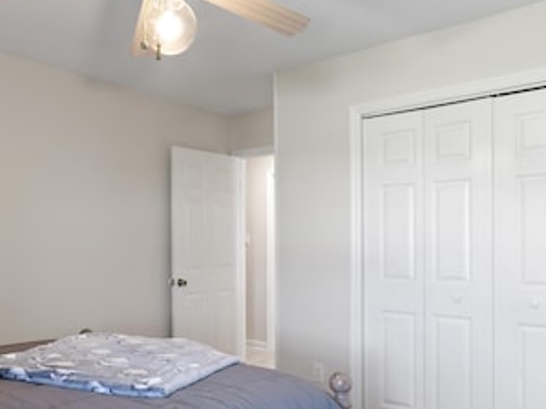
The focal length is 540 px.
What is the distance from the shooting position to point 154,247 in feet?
13.4

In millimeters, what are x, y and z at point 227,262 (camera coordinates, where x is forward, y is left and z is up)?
(4613, 408, -506)

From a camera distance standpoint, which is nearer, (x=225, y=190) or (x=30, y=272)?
(x=30, y=272)

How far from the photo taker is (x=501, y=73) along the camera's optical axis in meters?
2.95

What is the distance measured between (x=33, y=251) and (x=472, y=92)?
8.97ft

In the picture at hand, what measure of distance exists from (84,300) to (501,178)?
2664 mm

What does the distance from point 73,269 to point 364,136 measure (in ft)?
6.82

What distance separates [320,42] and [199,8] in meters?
0.81

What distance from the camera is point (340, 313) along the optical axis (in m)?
3.39

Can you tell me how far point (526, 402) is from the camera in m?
2.79

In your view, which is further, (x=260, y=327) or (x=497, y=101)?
(x=260, y=327)

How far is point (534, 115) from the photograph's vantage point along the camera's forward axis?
2.87 meters

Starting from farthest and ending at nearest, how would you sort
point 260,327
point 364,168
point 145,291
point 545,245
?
point 260,327 → point 145,291 → point 364,168 → point 545,245

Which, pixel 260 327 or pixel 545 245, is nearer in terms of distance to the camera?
pixel 545 245

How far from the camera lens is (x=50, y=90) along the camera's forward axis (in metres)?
3.48

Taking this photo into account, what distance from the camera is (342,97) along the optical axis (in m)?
3.48

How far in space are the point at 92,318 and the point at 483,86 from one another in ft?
9.19

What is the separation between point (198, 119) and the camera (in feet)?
15.1

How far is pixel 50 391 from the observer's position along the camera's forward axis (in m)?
1.53

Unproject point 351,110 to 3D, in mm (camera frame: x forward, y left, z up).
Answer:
(3418, -463, 562)

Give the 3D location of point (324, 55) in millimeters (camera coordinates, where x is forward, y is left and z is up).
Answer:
(3476, -299, 908)

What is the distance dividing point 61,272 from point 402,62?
8.17ft

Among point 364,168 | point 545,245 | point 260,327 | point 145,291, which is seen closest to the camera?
point 545,245
